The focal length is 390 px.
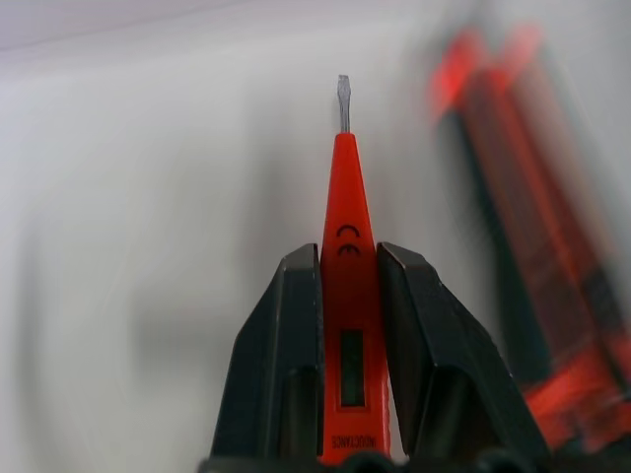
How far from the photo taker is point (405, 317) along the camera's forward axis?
0.07m

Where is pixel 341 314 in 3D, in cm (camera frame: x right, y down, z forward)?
(0.6, 1.7, 8.6)

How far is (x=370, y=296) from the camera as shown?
8.7 centimetres

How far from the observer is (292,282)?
0.08 m

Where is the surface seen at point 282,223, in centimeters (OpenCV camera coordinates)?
(-1.0, -0.5, 11.8)

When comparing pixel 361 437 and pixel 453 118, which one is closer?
pixel 361 437

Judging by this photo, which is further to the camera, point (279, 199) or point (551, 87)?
point (551, 87)

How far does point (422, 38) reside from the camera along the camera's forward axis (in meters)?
0.15

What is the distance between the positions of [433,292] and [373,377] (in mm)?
24

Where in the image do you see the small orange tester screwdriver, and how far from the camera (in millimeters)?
(346, 196), 100 millimeters

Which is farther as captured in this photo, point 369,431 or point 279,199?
point 279,199

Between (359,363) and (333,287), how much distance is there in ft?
0.06

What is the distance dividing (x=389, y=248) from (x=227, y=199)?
5.8cm

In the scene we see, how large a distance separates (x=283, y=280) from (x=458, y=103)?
0.10 m

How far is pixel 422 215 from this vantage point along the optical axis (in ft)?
0.39

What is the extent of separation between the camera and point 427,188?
0.406 ft

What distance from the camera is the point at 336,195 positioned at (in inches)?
3.96

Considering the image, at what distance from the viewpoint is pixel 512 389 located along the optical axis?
5.9 centimetres
